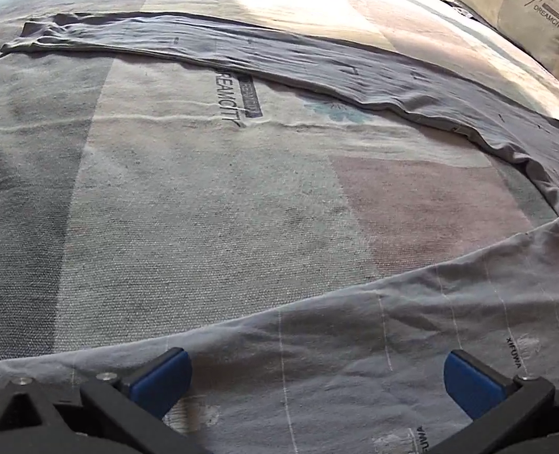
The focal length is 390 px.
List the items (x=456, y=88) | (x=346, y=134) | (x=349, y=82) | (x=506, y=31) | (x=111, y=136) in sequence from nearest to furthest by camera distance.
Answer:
1. (x=111, y=136)
2. (x=346, y=134)
3. (x=349, y=82)
4. (x=456, y=88)
5. (x=506, y=31)

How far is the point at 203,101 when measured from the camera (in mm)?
295

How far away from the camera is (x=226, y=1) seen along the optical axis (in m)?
0.496

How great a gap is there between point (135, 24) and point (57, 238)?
31.3 cm

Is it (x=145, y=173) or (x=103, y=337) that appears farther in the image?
(x=145, y=173)

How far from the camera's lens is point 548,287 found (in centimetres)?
22.7

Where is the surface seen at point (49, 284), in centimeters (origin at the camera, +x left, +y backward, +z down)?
(11.5, -16.8, 2.6)

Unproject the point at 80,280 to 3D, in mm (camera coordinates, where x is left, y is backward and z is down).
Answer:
(99, -175, 24)

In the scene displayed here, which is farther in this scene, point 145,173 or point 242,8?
point 242,8

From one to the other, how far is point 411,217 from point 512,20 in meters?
0.949

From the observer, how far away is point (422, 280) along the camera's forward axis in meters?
0.211

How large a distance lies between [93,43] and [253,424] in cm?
36.9

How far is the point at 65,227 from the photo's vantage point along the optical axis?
7.53 inches

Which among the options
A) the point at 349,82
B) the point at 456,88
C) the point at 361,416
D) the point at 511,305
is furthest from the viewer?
the point at 456,88

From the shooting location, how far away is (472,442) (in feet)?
0.193

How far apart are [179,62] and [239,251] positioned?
228 millimetres

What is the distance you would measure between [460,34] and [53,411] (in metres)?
0.872

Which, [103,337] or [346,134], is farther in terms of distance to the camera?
[346,134]

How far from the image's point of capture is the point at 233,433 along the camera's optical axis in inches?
5.51

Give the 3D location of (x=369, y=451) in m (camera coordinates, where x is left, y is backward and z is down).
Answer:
(-0.037, -0.143, 0.095)

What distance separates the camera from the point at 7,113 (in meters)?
0.248

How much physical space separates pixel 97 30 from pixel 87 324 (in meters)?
0.359

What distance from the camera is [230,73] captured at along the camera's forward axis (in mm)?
341
